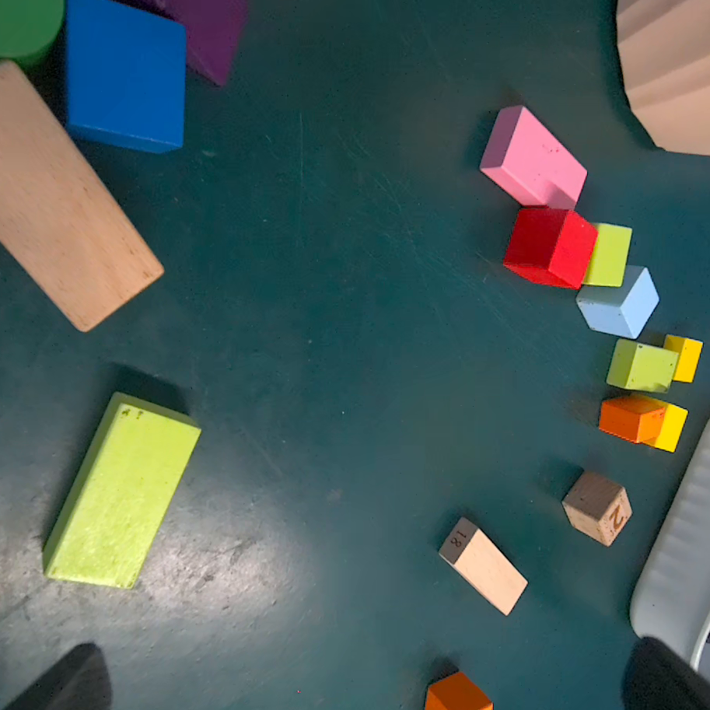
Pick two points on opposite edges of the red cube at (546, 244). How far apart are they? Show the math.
Real size ≈ 4.0 cm
Endpoints: (513, 234), (590, 258)
Size in pixels = √((590 - 513)² + (258 - 234)²) = 81 px
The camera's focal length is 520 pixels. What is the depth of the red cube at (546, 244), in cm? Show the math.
Depth = focal length · real size / size in pixels = 520 · 4.0 / 81 = 25.7 cm
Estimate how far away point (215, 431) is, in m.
0.208
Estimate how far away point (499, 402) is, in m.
0.300
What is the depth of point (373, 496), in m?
0.262
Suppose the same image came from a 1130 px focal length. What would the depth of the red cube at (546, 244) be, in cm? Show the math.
Depth = focal length · real size / size in pixels = 1130 · 4.0 / 81 = 55.8 cm
